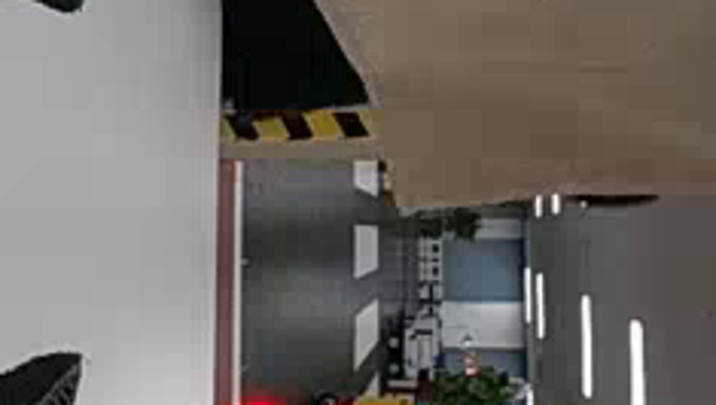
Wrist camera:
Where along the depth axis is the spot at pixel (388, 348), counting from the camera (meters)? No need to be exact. 9.7 metres.
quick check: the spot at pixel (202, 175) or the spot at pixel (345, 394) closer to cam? The spot at pixel (202, 175).
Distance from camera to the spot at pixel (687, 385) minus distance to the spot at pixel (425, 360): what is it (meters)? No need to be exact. -4.7 metres.
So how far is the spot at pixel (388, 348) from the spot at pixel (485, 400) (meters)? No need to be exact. 1.5 metres.
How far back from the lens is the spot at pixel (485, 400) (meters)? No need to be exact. 9.4 metres.
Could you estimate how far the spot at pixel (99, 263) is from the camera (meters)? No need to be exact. 0.4 metres.
